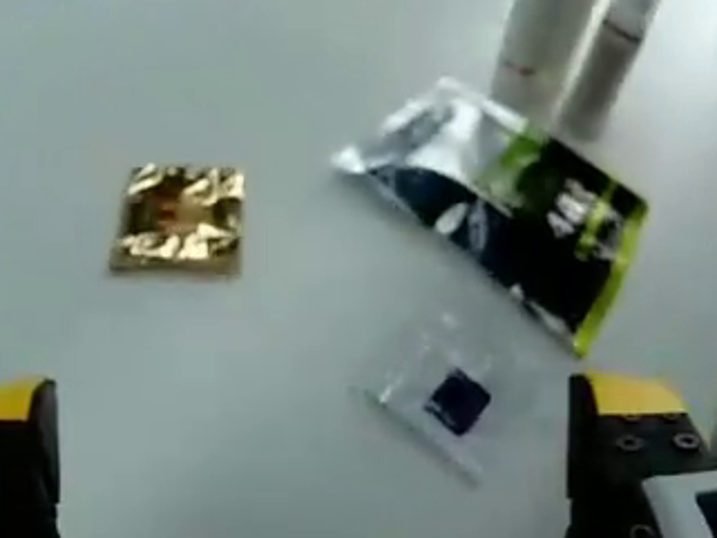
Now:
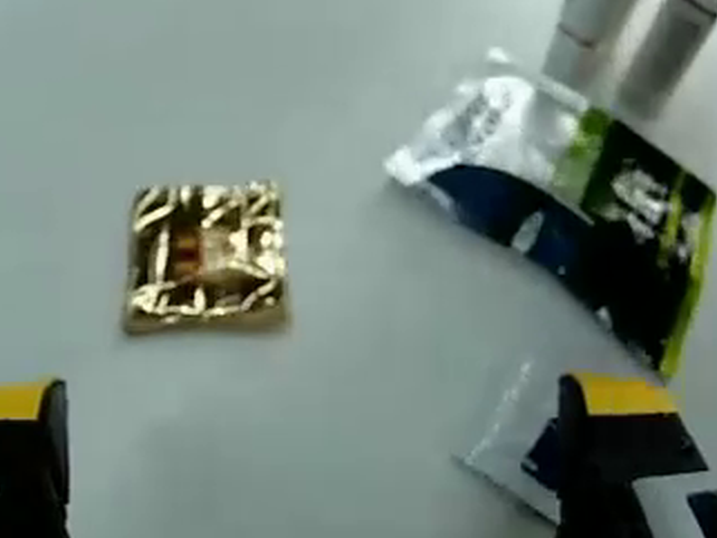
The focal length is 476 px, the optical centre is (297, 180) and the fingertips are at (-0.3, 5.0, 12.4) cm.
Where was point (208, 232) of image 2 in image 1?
[186, 199]
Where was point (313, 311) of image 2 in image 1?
[262, 262]
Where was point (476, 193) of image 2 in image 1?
[410, 185]
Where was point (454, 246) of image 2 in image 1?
[388, 226]
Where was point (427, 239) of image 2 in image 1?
[366, 218]
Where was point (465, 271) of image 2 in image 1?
[395, 245]
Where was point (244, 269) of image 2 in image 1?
[211, 227]
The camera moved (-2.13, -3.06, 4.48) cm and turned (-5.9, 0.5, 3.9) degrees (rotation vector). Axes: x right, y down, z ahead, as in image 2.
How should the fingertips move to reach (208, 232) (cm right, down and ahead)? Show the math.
Match in image 1: (186, 199)
Lens distortion: small
Without the rotation = (186, 199) rotated by (5.9, -0.5, -3.9) degrees = (181, 158)
Disparity in y = 158 - 232 = -74 px
Pixels from centre = 158 - 180 = -22 px
Depth = (focal length * move down - pixels from centre * move ahead) / disparity = (476 * (-3.06) - (-22) * 4.48) / (-74) = (-1456.56 - (-98.56)) / (-74) = -1358 / (-74) = 18.4 cm
Right of the camera = (x - centre x) * depth / focal length = (208 - 297) * 18.4 / 476 = -3.4 cm
Down from the camera = (y - centre y) * depth / focal length = (232 - 180) * 18.4 / 476 = 2.0 cm
From the fingertips = (right, down, depth) - fingertips = (-3.4, 2.0, 18.4) - (-0.3, 5.0, 12.4) = (-3.1, -3.0, 6.0) cm
Between the fingers? no
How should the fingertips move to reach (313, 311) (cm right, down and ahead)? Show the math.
Match in image 1: (262, 262)
Lens distortion: small
Without the rotation = (262, 262) rotated by (5.9, -0.5, -3.9) degrees = (262, 215)
Disparity in y = 215 - 311 = -96 px
Pixels from centre = 215 - 180 = 35 px
Depth = (focal length * move down - pixels from centre * move ahead) / disparity = (476 * (-3.06) - 35 * 4.48) / (-96) = (-1456.56 - 156.8) / (-96) = -1613.36 / (-96) = 16.8 cm
Right of the camera: about 0.6 cm
Down from the camera: about 4.8 cm
From the fingertips = (right, down, depth) - fingertips = (0.6, 4.8, 16.8) - (-0.3, 5.0, 12.4) = (0.9, -0.2, 4.4) cm
Between the fingers? no
